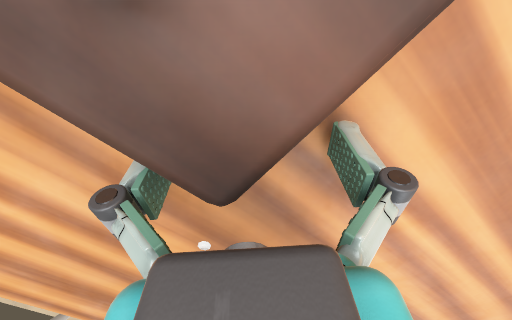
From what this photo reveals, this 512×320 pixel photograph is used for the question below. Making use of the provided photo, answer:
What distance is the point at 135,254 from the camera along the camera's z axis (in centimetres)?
8.0

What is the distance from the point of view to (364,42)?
1.84 inches

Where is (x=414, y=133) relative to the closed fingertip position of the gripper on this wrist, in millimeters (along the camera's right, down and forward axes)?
(107, -7, 8)

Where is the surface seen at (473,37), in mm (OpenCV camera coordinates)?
(114, -64, 115)

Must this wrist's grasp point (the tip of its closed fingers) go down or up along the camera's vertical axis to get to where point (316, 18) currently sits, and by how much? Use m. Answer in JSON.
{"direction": "up", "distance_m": 0.018}

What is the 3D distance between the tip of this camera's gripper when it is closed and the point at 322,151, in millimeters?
50

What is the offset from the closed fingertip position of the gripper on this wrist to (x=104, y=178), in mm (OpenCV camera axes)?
(-105, 24, 19)

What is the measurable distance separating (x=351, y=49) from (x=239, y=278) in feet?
0.16

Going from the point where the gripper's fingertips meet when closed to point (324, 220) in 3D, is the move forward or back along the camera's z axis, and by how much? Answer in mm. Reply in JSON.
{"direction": "forward", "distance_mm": 48}

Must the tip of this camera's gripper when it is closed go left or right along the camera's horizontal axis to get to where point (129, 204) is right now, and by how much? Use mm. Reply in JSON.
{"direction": "left", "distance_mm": 49}

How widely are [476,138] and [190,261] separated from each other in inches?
7.72

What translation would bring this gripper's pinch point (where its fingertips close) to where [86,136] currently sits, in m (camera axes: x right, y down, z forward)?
(-0.104, -0.004, 0.002)

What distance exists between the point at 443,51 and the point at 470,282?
267mm

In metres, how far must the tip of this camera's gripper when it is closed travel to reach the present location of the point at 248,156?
0.08

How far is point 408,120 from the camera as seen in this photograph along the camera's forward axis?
0.14 metres

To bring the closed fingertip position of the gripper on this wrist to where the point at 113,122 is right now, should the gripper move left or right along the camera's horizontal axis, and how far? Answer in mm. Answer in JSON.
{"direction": "left", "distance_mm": 33}

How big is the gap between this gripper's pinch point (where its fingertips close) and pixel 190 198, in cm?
6.9

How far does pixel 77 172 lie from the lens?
15.2 cm

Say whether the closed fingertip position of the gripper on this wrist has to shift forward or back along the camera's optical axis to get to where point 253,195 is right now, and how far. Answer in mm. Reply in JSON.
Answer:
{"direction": "forward", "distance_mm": 31}

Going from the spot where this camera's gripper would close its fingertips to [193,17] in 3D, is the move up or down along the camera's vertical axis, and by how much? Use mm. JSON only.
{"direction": "up", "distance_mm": 18}
